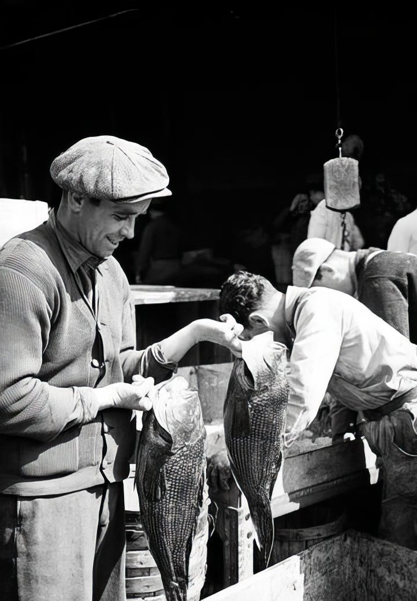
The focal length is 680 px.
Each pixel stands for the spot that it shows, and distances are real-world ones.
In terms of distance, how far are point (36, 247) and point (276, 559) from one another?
2624 millimetres

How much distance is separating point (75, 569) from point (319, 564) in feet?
5.29

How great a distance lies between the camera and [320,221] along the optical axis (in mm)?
7059

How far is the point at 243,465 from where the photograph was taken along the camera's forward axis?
8.99 feet

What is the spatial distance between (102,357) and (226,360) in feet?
12.2

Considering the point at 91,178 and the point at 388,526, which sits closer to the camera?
the point at 91,178

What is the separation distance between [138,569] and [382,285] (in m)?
2.46

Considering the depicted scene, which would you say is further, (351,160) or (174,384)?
(351,160)

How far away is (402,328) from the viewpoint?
456 cm

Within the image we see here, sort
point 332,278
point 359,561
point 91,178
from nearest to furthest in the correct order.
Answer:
1. point 91,178
2. point 359,561
3. point 332,278

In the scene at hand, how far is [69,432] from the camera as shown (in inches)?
88.4

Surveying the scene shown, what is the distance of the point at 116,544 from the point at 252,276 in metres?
1.81

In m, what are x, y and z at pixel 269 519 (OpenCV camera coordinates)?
(0.24, 0.88, 2.71)

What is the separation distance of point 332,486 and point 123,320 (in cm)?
178

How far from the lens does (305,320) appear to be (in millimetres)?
3668

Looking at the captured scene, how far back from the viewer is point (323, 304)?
3703mm

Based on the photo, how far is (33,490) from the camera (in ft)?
7.16

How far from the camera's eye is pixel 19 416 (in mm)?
2072

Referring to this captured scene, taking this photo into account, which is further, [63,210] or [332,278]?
[332,278]

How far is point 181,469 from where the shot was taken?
2.40 metres

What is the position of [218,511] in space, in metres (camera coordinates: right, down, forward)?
(0.05, 1.06, 3.40)

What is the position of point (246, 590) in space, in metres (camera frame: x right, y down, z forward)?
(0.17, 1.28, 3.01)

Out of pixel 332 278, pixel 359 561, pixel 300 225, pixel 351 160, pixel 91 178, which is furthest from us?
pixel 300 225
